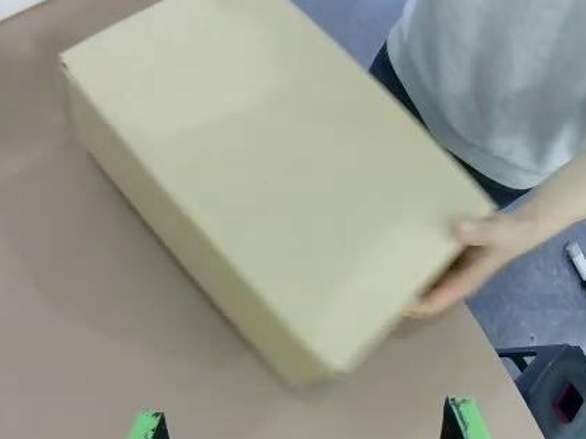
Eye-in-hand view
* **pixel (76,249) camera depth (inches):** 18.5
* **farther one between pixel (219,122) and pixel (415,326):** pixel (415,326)
* **d(pixel (486,405), pixel (129,158)) (inches):** 16.7
* **pixel (160,347) camera range (inches):** 17.8
* **nearer item, pixel (486,405) vs pixel (252,208):** pixel (252,208)
